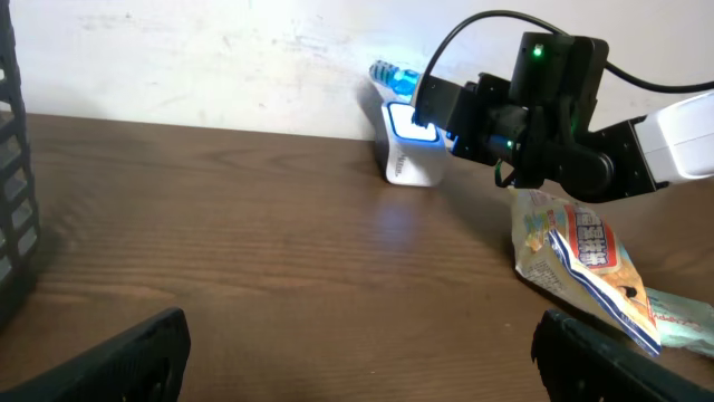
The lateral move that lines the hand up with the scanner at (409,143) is 0.07 m right.
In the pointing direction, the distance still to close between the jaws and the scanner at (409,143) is 0.41 m.
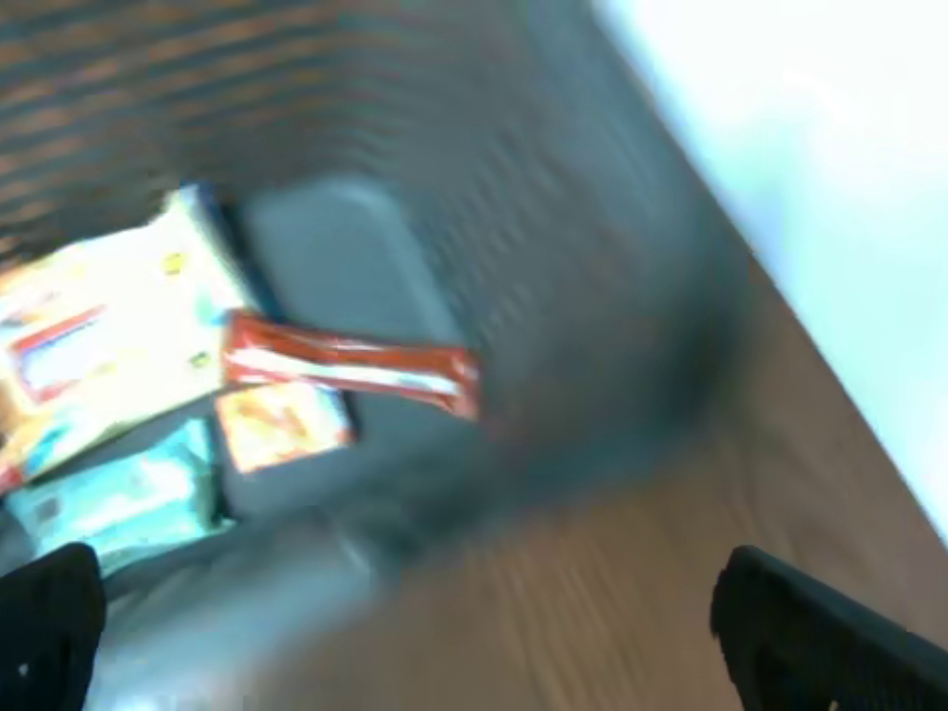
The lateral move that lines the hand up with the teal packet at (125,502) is 0.17 m left.
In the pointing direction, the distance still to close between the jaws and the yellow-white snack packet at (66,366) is 0.28 m.
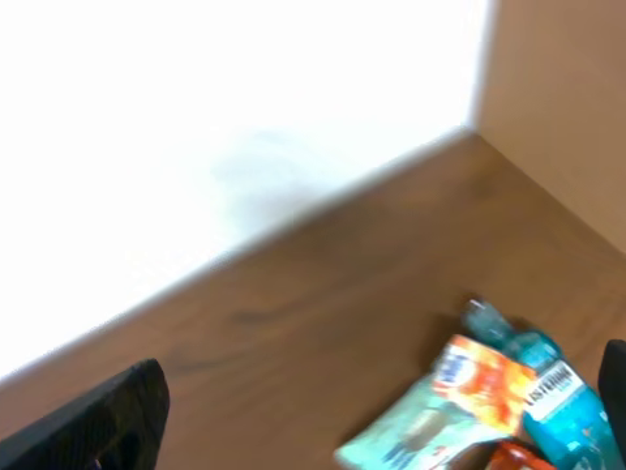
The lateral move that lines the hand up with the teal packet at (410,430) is 0.03 m right.
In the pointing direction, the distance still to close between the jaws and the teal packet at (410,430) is 0.18 m.
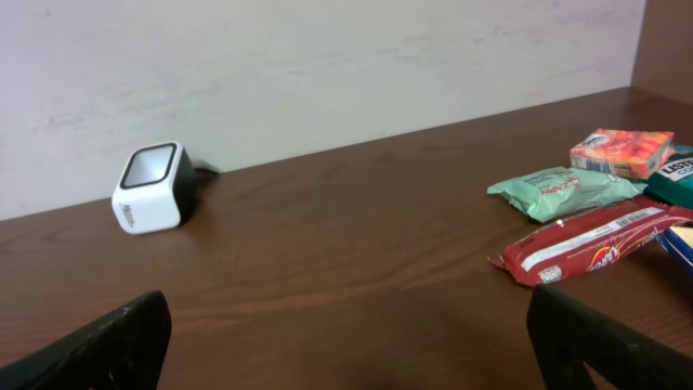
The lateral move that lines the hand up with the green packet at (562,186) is 0.22 m right.
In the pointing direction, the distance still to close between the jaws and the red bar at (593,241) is 0.18 m.
